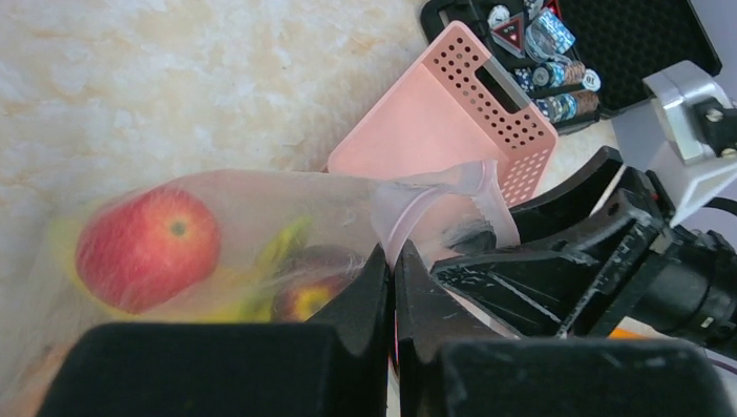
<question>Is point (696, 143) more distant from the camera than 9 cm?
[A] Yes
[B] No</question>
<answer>A</answer>
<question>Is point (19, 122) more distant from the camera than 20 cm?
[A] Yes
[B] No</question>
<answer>A</answer>
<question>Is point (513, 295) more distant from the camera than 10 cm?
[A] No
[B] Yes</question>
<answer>B</answer>
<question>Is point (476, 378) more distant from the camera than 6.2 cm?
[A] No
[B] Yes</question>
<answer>A</answer>
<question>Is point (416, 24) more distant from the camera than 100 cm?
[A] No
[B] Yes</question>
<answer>A</answer>
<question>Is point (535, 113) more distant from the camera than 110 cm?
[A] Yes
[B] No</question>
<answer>B</answer>
